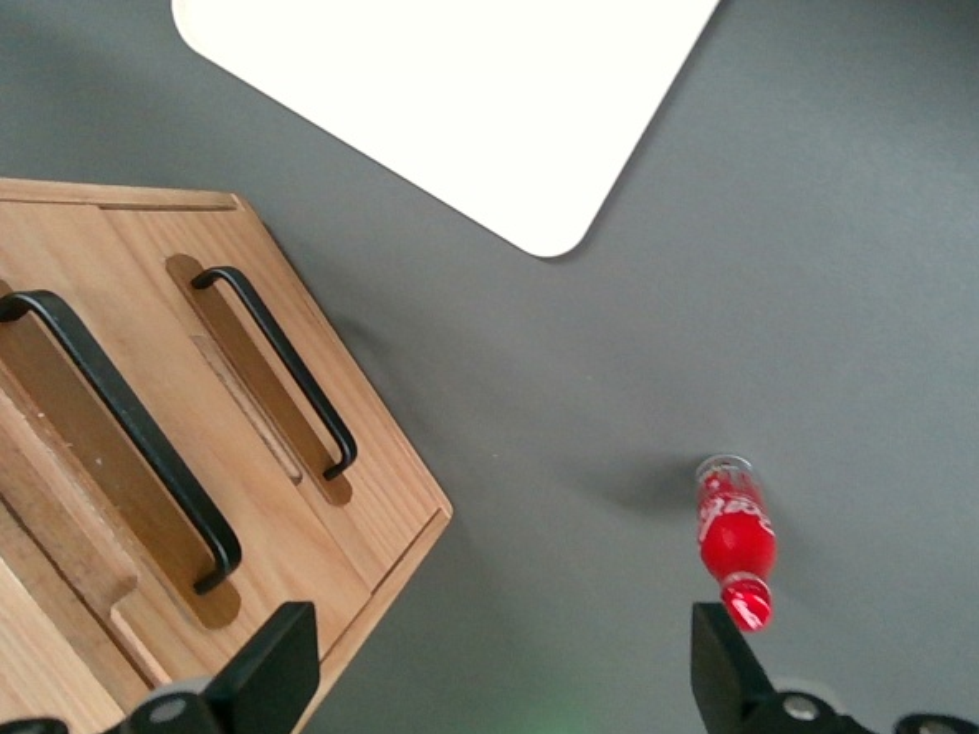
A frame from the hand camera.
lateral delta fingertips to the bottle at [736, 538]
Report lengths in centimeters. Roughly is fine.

right 14 cm

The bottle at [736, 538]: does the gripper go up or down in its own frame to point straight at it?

down

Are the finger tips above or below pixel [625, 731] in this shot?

above

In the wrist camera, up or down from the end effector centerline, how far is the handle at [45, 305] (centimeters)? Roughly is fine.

up 8 cm

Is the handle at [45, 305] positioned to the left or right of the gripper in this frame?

left

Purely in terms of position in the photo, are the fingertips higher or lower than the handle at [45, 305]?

lower

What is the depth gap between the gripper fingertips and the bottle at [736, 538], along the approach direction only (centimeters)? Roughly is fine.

26 cm

